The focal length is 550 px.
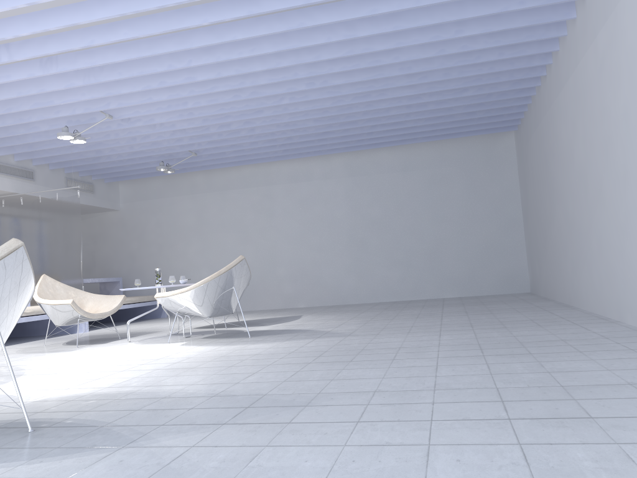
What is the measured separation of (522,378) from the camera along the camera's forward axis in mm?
2400

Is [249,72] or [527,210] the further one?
[527,210]

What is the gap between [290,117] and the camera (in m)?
6.87

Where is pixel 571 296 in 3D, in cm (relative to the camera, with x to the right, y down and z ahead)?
(261, 59, 568)

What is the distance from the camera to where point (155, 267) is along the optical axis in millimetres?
10010

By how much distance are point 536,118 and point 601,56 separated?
2.80 m

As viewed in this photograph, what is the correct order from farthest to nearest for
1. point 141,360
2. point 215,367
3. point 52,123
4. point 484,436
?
point 52,123 > point 141,360 > point 215,367 > point 484,436

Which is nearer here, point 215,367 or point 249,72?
point 215,367

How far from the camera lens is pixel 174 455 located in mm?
1698

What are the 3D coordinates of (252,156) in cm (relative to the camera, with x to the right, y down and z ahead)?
(-105, -132, 882)

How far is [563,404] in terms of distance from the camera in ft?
6.32

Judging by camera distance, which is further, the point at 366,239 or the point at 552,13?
the point at 366,239

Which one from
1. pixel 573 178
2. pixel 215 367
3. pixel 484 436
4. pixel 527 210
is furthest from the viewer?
pixel 527 210

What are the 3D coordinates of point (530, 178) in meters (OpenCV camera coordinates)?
(2.89, -0.82, 7.51)

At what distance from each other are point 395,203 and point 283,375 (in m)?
6.44

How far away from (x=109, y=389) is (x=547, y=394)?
2.16 meters

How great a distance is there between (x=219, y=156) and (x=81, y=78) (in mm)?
3504

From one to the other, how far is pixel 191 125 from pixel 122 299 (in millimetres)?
2277

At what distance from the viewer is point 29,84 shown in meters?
5.28

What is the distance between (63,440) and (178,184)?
8344 mm

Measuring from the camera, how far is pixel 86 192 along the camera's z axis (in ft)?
30.4

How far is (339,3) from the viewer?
4251 mm

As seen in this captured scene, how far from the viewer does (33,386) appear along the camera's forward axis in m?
3.21
